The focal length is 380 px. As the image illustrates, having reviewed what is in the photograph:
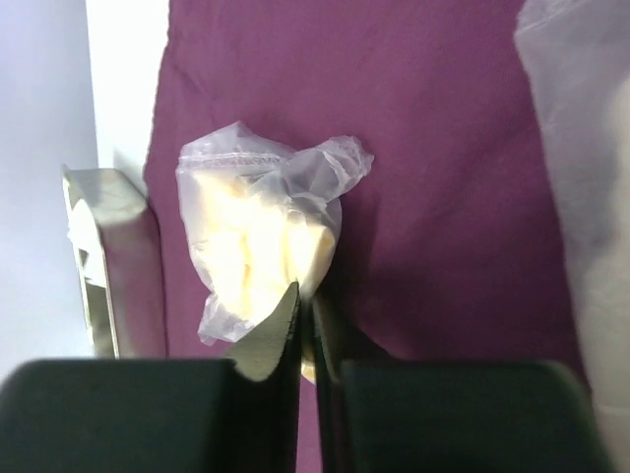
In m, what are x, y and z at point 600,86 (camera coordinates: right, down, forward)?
(0.055, -0.028, 0.072)

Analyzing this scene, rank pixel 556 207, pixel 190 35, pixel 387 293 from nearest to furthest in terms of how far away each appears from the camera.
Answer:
pixel 556 207 < pixel 387 293 < pixel 190 35

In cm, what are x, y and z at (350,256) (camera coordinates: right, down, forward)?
(1.5, 0.8, 13.8)

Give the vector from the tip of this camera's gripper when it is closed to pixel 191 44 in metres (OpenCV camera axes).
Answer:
(-0.061, -0.119, 0.048)

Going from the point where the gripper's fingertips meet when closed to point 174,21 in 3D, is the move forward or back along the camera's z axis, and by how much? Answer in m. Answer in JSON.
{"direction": "forward", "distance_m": 0.057}

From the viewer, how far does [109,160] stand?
0.402 meters

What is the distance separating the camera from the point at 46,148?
450 millimetres

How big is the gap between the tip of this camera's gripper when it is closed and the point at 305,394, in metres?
0.064

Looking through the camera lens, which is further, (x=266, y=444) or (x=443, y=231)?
(x=443, y=231)

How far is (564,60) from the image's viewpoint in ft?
0.246

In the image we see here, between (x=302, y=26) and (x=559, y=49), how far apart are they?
85 millimetres

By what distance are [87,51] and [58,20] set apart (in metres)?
0.036

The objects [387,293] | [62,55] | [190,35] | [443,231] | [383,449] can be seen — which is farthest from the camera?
[62,55]

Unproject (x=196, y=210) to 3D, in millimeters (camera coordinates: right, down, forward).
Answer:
(-51, -11, 169)

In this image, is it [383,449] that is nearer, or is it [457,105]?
[383,449]

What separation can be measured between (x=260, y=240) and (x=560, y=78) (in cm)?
10.4

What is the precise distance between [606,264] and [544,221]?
0.048ft

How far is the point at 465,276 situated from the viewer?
0.104 m

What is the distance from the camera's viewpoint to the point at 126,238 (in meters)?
0.288

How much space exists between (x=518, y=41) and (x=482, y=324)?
70mm

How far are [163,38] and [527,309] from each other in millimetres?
241

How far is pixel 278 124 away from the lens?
0.154 metres

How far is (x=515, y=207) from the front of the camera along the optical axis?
0.296ft

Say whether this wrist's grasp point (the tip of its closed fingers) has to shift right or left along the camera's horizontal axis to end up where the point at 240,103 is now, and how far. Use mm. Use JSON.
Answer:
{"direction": "left", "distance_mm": 31}

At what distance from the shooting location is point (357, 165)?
12.3 cm

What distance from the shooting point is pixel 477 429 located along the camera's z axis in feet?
0.098

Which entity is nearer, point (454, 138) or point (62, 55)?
point (454, 138)
